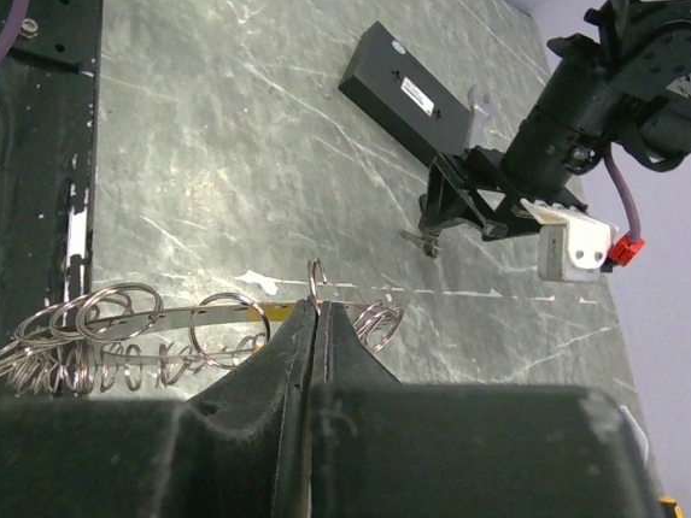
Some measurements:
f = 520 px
<question>What's the camera's distance to point <182, 272> (millimetres)? Tell me briefly.</question>
<answer>366 millimeters or so.</answer>
<question>Which is farther away in this picture, point <439, 435> or point <22, 63>? Answer in a sentence.</question>
<answer>Point <22, 63> is deeper.</answer>
<question>If I drew a straight line from point <280, 293> to point <95, 152>, how long would it be (millimetres)? Tell me briefly.</question>
<answer>Best guess: 166 millimeters.</answer>
